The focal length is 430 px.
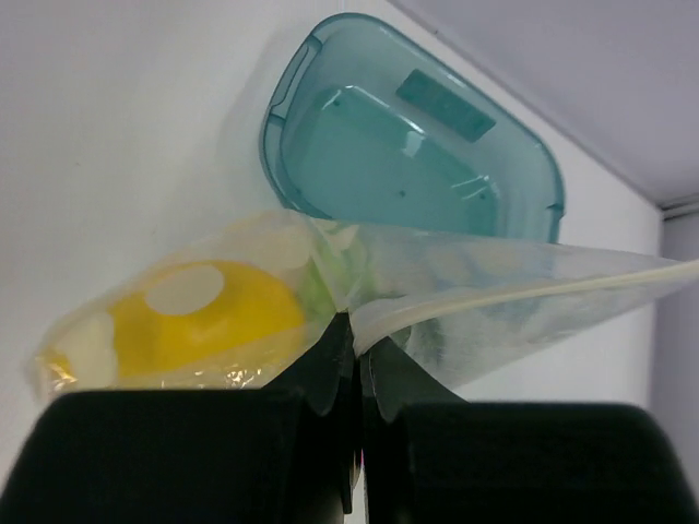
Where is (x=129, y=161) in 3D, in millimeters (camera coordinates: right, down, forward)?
(-212, -96, 397)

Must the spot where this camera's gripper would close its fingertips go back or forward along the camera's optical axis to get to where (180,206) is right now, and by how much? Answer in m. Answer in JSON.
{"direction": "forward", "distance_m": 0.261}

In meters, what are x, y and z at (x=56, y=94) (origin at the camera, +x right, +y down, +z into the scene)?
(-0.270, -0.152, 0.380)

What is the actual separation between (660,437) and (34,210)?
17.40 inches

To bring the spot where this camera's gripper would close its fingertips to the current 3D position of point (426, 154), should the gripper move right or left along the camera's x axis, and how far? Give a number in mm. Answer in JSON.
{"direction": "right", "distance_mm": 92}

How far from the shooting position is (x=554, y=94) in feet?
2.187

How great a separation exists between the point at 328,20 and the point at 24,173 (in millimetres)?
312

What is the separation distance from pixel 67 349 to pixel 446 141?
1.560ft

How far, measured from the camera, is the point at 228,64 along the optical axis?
0.460 metres

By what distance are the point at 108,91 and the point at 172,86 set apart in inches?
2.28

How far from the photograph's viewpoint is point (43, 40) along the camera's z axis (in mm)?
384

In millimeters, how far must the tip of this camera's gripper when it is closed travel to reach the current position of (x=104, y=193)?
336

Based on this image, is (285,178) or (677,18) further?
(677,18)

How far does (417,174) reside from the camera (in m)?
0.546

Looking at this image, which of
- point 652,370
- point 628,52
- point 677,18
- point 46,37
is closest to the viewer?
point 46,37

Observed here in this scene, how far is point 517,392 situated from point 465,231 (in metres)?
0.219

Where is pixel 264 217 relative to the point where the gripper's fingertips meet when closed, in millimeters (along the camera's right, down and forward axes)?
(-94, -66, 293)

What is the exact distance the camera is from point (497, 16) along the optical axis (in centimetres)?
58.1

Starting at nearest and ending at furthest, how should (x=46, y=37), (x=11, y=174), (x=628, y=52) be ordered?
(x=11, y=174), (x=46, y=37), (x=628, y=52)

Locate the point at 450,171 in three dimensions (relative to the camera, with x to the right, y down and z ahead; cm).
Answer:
(12.8, -12.2, 57.0)

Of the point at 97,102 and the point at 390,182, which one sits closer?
the point at 97,102

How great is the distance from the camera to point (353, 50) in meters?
0.470

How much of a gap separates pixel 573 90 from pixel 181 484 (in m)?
0.761

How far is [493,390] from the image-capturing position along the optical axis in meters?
0.534

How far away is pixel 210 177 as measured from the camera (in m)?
0.428

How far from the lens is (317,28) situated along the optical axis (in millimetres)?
419

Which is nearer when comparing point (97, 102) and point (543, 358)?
point (97, 102)
